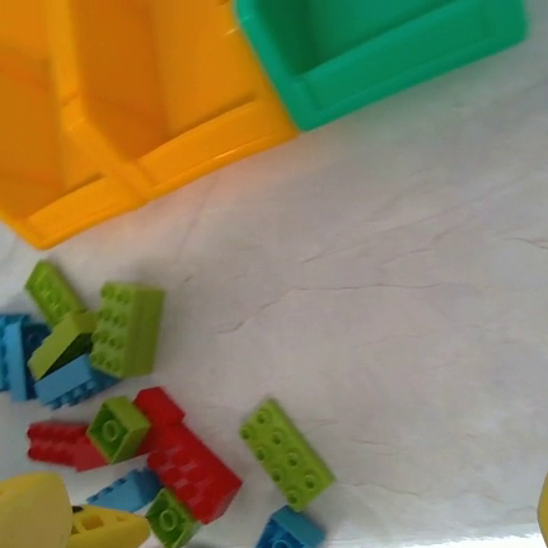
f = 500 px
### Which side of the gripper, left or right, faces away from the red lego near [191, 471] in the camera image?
right

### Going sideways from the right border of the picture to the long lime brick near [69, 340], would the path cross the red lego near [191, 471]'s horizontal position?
yes

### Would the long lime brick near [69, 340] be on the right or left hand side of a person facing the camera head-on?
right

